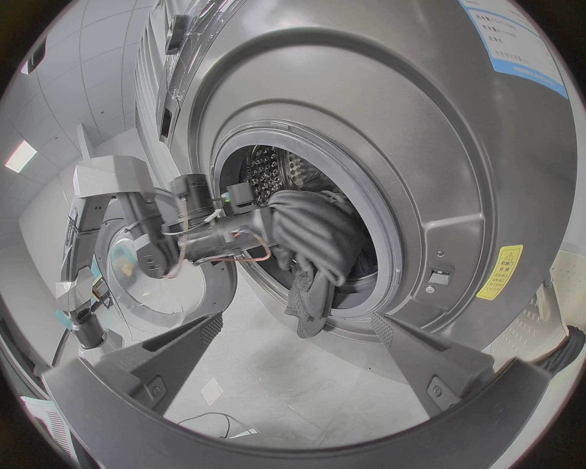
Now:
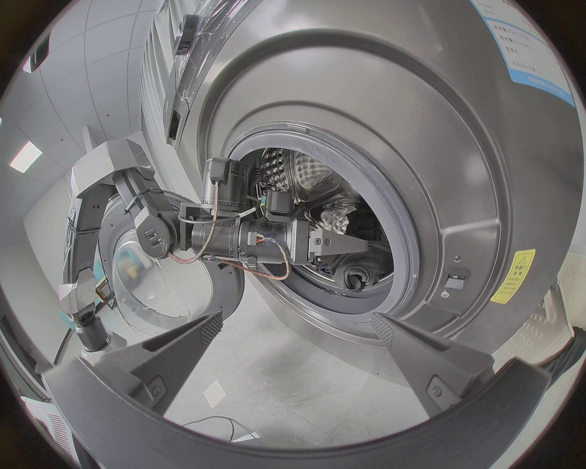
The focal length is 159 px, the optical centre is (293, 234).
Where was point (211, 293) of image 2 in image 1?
[205, 290]
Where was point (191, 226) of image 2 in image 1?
moved
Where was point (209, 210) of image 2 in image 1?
moved
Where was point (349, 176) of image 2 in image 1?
[329, 171]
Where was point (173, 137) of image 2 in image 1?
[165, 135]
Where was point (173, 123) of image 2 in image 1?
[165, 121]
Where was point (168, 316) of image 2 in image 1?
[162, 313]
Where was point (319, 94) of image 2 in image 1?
[300, 92]
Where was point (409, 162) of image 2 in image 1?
[388, 157]
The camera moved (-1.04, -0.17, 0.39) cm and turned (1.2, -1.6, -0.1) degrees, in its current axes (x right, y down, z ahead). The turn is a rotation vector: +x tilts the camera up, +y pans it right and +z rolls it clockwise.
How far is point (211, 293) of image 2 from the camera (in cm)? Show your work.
Match in image 1: (205, 290)
Lens distortion: too large to triangulate
Estimated depth ≈ 38.2 cm
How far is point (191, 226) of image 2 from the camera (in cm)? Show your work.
Match in image 1: it moved, so can't triangulate
Estimated depth ≈ 17.2 cm
